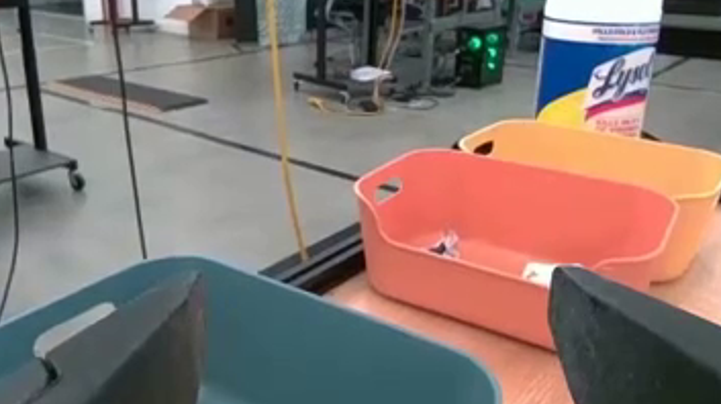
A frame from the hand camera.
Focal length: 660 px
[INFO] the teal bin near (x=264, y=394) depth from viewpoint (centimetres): 34.5
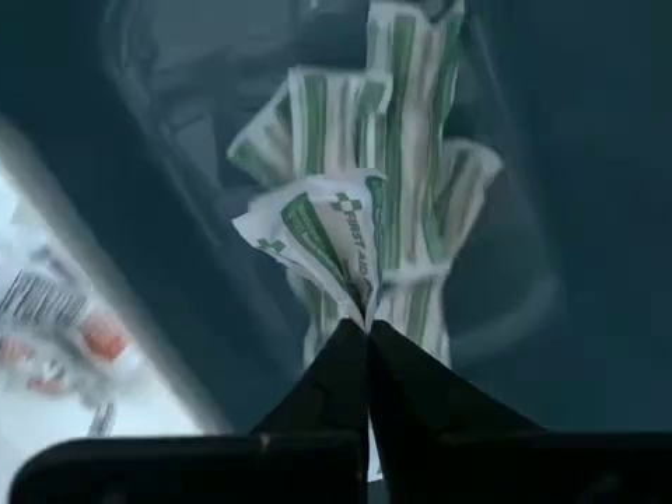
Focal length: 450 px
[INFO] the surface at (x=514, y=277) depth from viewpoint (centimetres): 17.3
